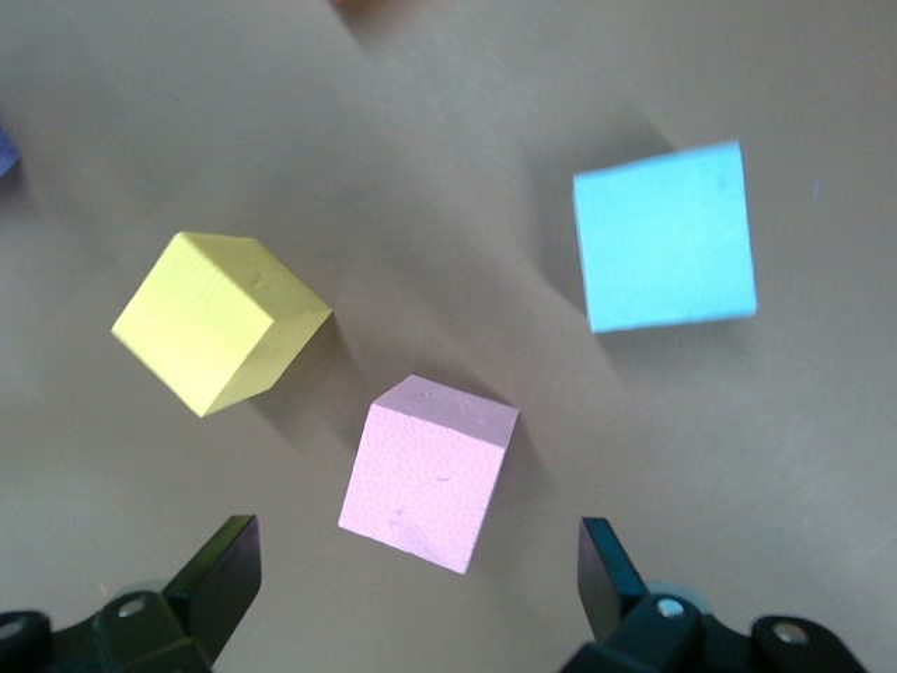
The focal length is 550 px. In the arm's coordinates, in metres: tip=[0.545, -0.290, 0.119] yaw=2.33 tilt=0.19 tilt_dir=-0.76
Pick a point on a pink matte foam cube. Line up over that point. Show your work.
Pink matte foam cube: at (435, 440)
Spot straight below the gripper: (458, 474)
Error right in the image ≈ -0.010 m
Error up in the image ≈ 0.014 m
Image right, in the arm's axes = (cos(yaw), sin(yaw)) = (cos(2.33), sin(2.33)) = (-0.688, 0.725)
Image up, in the arm's axes = (-sin(yaw), cos(yaw)) = (-0.725, -0.688)
Move = error right * image right + error up * image up = -0.010 * (-0.688, 0.725) + 0.014 * (-0.725, -0.688) = (-0.003, -0.017) m
New position = tip + move = (0.545, -0.290) + (-0.003, -0.017) = (0.542, -0.307) m
Length of the move = sqrt((-0.003)^2 + (-0.017)^2) = 0.017 m
Lined up already (within 0.02 m)? 0.017 < 0.02, so yes
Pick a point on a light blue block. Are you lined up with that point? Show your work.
Light blue block: at (662, 220)
Spot straight below the gripper: (458, 474)
Error right in the image ≈ 0.079 m
Error up in the image ≈ 0.101 m
Image right, in the arm's axes = (cos(yaw), sin(yaw)) = (cos(2.33), sin(2.33)) = (-0.688, 0.725)
Image up, in the arm's axes = (-sin(yaw), cos(yaw)) = (-0.725, -0.688)
Move = error right * image right + error up * image up = 0.079 * (-0.688, 0.725) + 0.101 * (-0.725, -0.688) = (-0.128, -0.012) m
New position = tip + move = (0.545, -0.290) + (-0.128, -0.012) = (0.417, -0.302) m
Length of the move = sqrt((-0.128)^2 + (-0.012)^2) = 0.129 m
Lined up (within 0.02 m)? 0.129 >= 0.02, so no
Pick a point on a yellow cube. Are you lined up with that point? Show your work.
Yellow cube: at (219, 318)
Spot straight below the gripper: (458, 474)
Error right in the image ≈ -0.106 m
Error up in the image ≈ 0.067 m
Image right, in the arm's axes = (cos(yaw), sin(yaw)) = (cos(2.33), sin(2.33)) = (-0.688, 0.725)
Image up, in the arm's axes = (-sin(yaw), cos(yaw)) = (-0.725, -0.688)
Move = error right * image right + error up * image up = -0.106 * (-0.688, 0.725) + 0.067 * (-0.725, -0.688) = (0.024, -0.123) m
New position = tip + move = (0.545, -0.290) + (0.024, -0.123) = (0.569, -0.413) m
Length of the move = sqrt(0.024^2 + (-0.123)^2) = 0.125 m
Lined up (within 0.02 m)? 0.125 >= 0.02, so no
